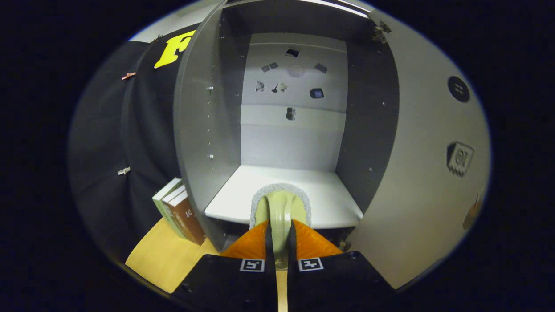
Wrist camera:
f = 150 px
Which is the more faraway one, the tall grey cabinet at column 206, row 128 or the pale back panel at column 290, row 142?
pale back panel

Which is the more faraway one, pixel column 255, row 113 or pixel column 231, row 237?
pixel column 255, row 113

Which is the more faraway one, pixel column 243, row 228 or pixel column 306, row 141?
pixel column 306, row 141

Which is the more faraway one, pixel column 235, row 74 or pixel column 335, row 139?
pixel column 335, row 139

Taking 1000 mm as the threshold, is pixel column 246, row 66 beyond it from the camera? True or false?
False

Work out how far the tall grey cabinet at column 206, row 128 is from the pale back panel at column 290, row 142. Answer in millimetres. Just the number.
298

